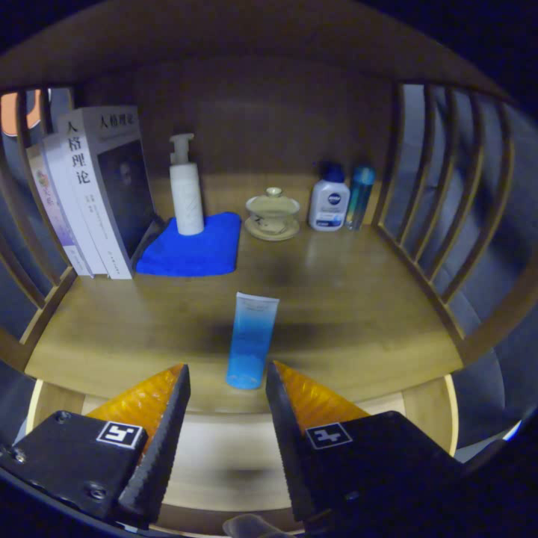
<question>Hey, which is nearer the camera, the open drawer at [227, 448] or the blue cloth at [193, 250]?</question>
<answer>The open drawer.</answer>
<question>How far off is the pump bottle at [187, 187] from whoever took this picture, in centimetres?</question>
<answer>32.2 cm.</answer>
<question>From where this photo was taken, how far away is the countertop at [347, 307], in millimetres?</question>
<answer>258 mm.</answer>
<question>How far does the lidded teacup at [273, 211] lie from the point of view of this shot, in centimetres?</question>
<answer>32.7 cm.</answer>
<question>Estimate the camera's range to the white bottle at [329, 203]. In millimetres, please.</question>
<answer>352 mm.</answer>
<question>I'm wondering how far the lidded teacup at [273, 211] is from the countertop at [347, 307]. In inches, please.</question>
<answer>7.0 in.</answer>
